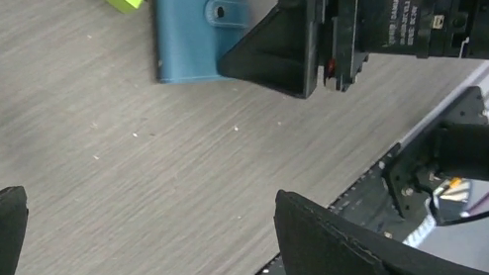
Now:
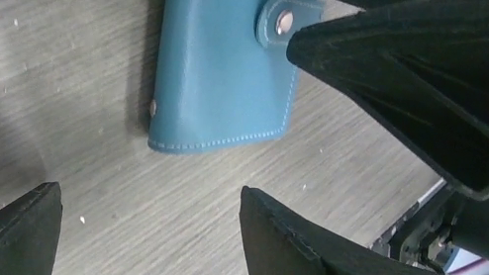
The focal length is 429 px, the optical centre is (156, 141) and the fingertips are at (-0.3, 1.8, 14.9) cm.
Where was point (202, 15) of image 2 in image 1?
[175, 14]
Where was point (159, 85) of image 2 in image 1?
[160, 52]
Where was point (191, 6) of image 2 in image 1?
[168, 12]
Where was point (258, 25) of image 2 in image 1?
[206, 14]
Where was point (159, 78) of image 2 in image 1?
[160, 48]
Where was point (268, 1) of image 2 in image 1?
[208, 2]
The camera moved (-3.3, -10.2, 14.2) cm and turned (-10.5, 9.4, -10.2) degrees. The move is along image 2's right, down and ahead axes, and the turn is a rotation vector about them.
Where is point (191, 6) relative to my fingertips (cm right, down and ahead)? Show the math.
In image 1: (168, 12)
Lens distortion: small
With the camera's turn undone = (168, 12) rotated by (10.5, -9.4, 10.2) degrees = (128, -82)
Parallax in y = -82 − 6 = -88 px
Pixels from centre = -82 − 141 = -223 px
Depth = (focal length × move down − pixels from centre × move ahead) / parallax = (429 × (-10.2) − (-223) × 14.2) / (-88) = (-4375.8 − (-3166.6)) / (-88) = -1209.2 / (-88) = 13.7 cm
Right of the camera = (x − centre x) × depth / focal length = (191 − 156) × 13.7 / 429 = 1.1 cm
Down from the camera = (y − centre y) × depth / focal length = (6 − 141) × 13.7 / 429 = -4.3 cm
From the fingertips = (right, down, depth) − fingertips = (1.1, -4.3, 13.7) − (-0.3, 1.8, 14.9) = (1.4, -6.1, -1.2) cm
Would the fingertips close on that exact spot? no
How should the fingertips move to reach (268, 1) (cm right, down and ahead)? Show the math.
In image 1: (208, 2)
Lens distortion: small
With the camera's turn undone = (208, 2) rotated by (10.5, -9.4, 10.2) degrees = (172, -83)
Parallax in x = 172 − 268 = -96 px
Pixels from centre = 172 − 156 = 16 px
Depth = (focal length × move right − pixels from centre × move ahead) / parallax = (429 × (-3.3) − 16 × 14.2) / (-96) = (-1415.7 − 227.2) / (-96) = -1642.9 / (-96) = 17.1 cm
Right of the camera = (x − centre x) × depth / focal length = (268 − 156) × 17.1 / 429 = 4.5 cm
Down from the camera = (y − centre y) × depth / focal length = (1 − 141) × 17.1 / 429 = -5.6 cm
From the fingertips = (right, down, depth) − fingertips = (4.5, -5.6, 17.1) − (-0.3, 1.8, 14.9) = (4.8, -7.4, 2.2) cm
Would the fingertips close on that exact spot? no
